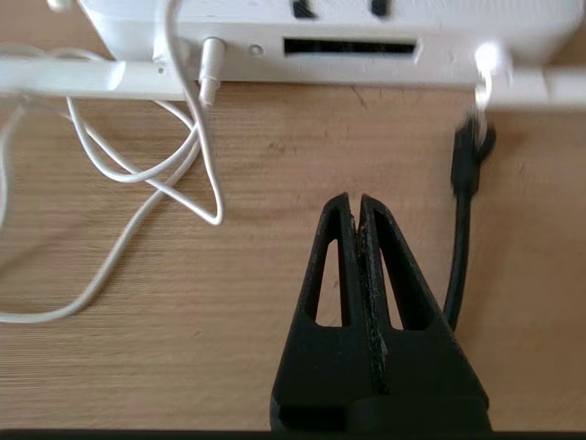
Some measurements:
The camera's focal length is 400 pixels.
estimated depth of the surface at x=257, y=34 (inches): 6.3
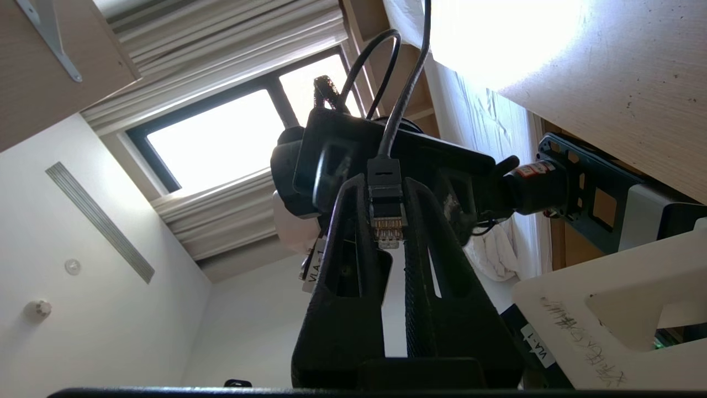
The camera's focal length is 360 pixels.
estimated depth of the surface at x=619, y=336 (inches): 13.2
